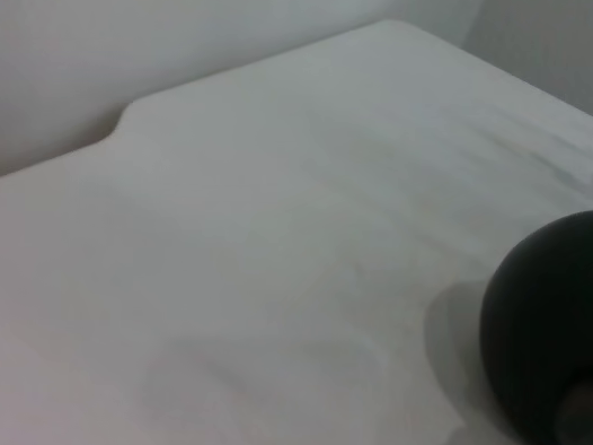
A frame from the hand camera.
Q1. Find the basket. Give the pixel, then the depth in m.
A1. not found

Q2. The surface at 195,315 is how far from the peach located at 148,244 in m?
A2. not in the image

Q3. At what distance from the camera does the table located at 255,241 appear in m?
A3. 0.362

